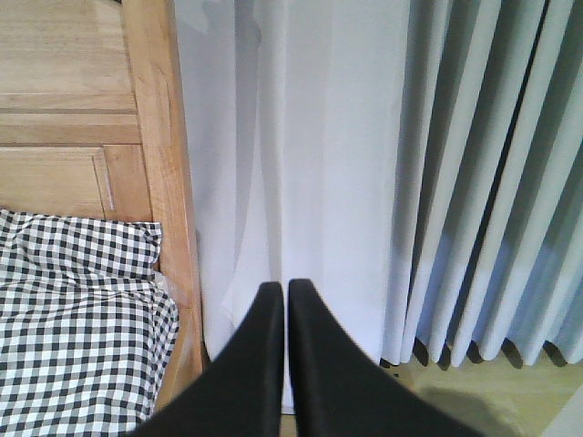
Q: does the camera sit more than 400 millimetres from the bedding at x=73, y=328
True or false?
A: True
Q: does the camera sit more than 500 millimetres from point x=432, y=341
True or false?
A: True
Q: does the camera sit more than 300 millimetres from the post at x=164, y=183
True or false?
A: True
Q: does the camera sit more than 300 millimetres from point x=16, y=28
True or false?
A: True
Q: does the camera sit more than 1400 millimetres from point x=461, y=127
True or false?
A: False
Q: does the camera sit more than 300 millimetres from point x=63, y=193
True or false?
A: True
